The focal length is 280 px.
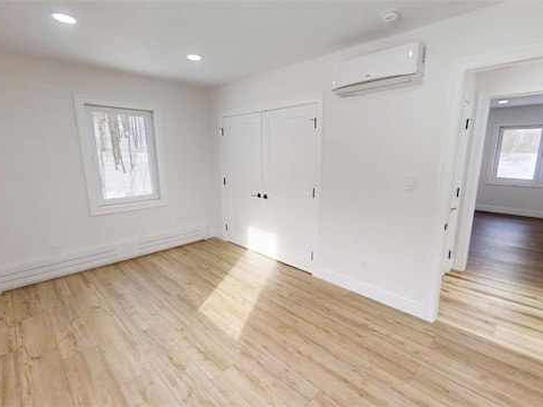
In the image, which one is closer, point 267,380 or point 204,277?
point 267,380

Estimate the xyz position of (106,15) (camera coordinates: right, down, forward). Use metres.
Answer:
(-1.16, -1.34, 1.99)

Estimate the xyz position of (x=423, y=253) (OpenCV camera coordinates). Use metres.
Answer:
(1.30, 0.43, 2.34)

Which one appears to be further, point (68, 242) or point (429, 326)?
point (68, 242)

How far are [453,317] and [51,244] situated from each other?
13.9 ft

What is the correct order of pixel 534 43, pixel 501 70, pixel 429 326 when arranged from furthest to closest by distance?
pixel 501 70, pixel 429 326, pixel 534 43

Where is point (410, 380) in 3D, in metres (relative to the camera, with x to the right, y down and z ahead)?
(0.90, 1.15, 1.78)

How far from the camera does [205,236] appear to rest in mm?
4611

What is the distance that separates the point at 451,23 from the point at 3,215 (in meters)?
4.40

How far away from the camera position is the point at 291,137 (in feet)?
10.7

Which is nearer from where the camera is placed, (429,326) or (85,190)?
(429,326)

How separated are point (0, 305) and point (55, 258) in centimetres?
65

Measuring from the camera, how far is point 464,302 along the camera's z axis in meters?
2.68

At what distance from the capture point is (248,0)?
1.77m

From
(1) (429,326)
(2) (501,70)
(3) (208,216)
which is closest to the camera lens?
(1) (429,326)

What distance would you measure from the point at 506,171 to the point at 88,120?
8439 millimetres

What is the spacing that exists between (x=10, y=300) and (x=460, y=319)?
4.26m

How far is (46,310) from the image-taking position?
261cm

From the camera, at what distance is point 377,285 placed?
269 cm

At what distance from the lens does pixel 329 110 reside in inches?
110

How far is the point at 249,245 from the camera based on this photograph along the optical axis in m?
4.17

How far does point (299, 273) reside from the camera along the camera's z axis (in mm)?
3366

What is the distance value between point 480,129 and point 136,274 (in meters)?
4.29
